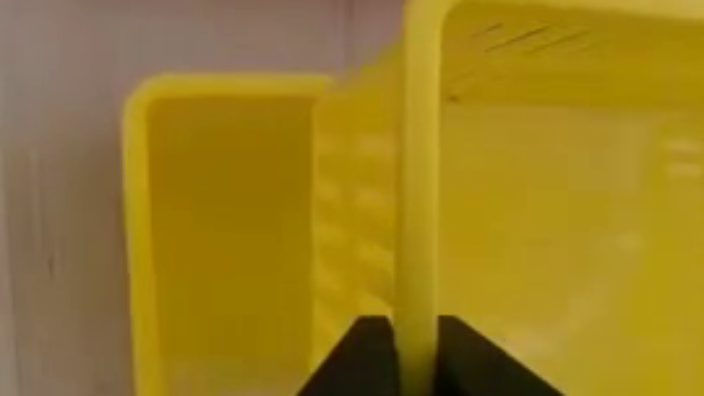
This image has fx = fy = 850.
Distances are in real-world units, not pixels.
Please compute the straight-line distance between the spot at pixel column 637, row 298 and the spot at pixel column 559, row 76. Best guess: 6.5 cm.
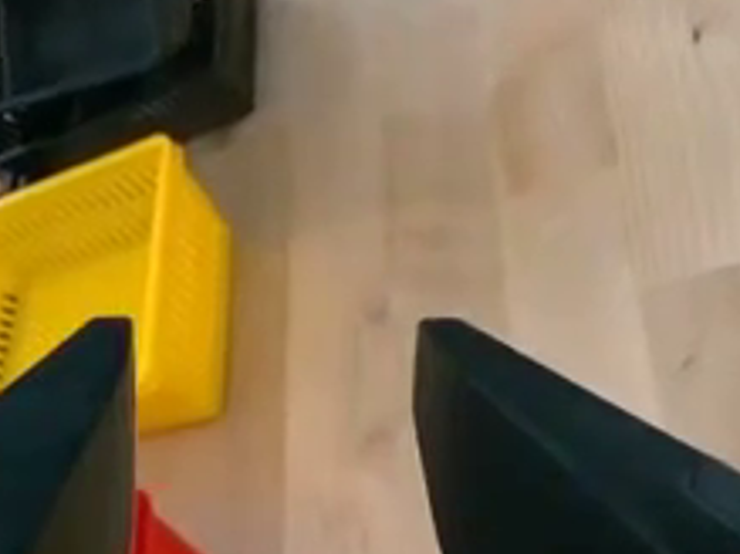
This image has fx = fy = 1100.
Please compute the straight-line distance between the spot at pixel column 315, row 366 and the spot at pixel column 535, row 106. Best guess: 13.2 cm.
